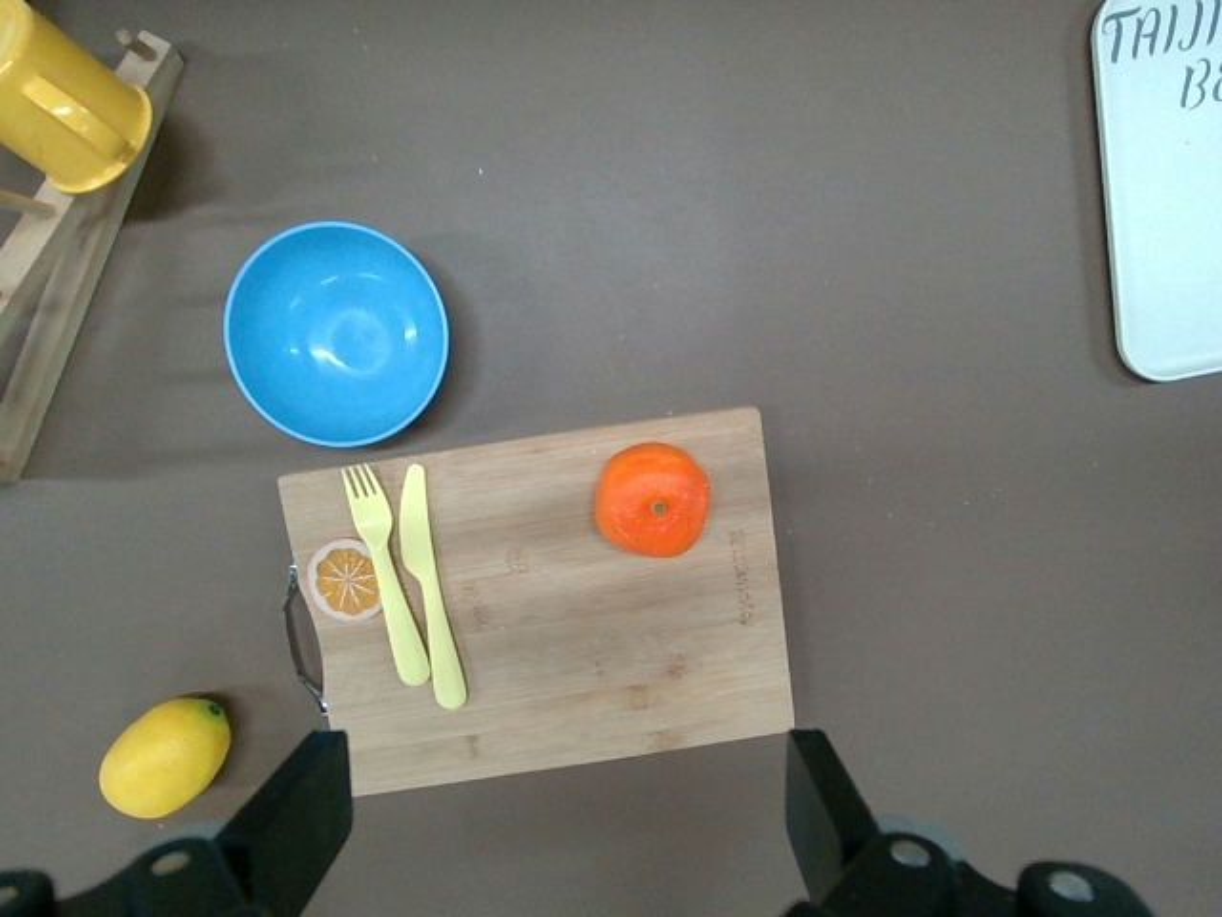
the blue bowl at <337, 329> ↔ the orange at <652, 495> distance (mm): 233
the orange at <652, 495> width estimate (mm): 70
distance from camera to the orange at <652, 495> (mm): 448
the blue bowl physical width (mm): 134
